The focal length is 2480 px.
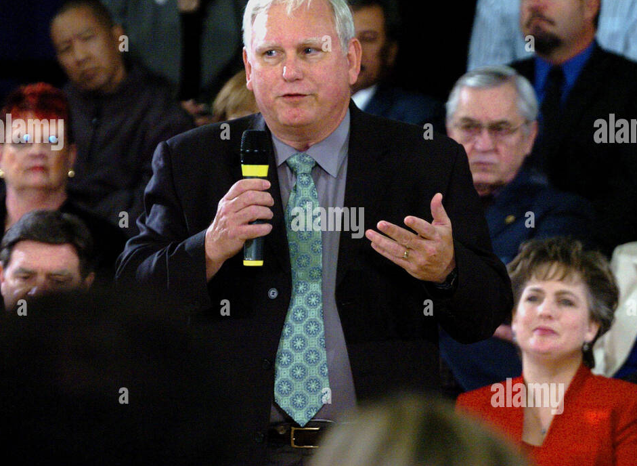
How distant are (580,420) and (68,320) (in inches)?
153

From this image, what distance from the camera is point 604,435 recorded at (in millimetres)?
5666

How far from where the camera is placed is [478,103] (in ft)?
23.8

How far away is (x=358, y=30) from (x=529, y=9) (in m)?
0.56

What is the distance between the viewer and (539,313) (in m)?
6.09

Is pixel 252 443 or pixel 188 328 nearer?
pixel 188 328

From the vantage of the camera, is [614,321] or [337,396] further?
[614,321]

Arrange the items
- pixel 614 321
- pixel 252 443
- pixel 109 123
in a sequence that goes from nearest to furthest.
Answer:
pixel 252 443 < pixel 614 321 < pixel 109 123

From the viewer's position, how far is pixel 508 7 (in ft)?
27.2

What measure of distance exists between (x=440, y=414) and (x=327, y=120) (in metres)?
2.42

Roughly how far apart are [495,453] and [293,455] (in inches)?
91.5

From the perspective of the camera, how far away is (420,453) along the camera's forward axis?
2.04 metres

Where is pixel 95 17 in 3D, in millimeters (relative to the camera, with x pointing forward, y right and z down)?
(8337, -751, -725)

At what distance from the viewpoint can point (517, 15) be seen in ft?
27.1

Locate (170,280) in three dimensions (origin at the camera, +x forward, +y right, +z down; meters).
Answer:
(4.16, -0.25, 0.08)

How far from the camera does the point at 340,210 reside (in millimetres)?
4461

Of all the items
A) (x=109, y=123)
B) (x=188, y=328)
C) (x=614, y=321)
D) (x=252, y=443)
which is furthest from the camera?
(x=109, y=123)

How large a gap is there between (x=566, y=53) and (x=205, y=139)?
3.56m

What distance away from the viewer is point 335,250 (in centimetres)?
446

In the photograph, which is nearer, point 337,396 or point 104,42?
point 337,396

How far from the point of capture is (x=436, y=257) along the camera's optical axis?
163 inches

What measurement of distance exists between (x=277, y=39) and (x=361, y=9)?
350 centimetres

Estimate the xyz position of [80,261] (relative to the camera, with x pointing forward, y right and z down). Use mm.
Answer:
(6361, -610, 74)
